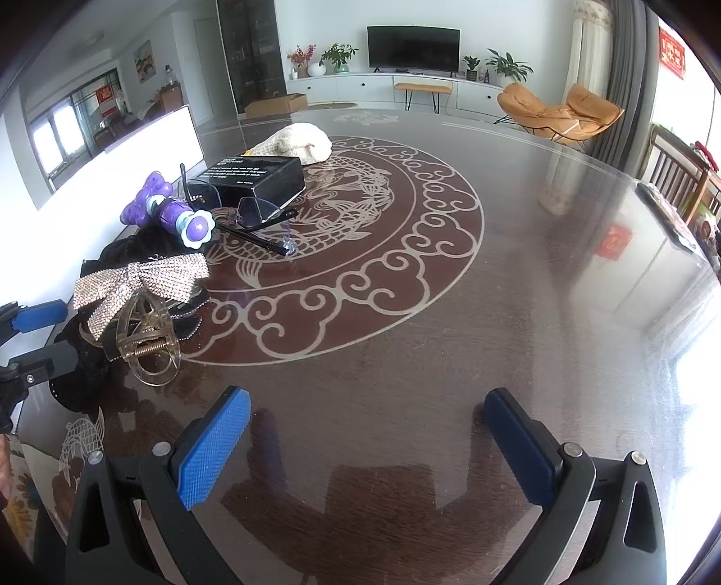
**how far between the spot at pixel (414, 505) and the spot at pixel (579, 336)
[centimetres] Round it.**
13 centimetres.

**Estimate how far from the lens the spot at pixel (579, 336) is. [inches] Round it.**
5 inches.

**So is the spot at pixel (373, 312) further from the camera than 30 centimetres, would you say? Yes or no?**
No.

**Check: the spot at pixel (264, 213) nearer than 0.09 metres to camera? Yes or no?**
No.

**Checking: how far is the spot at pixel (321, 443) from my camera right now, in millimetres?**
108 millimetres.

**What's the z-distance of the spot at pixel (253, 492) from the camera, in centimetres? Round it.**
9 centimetres.

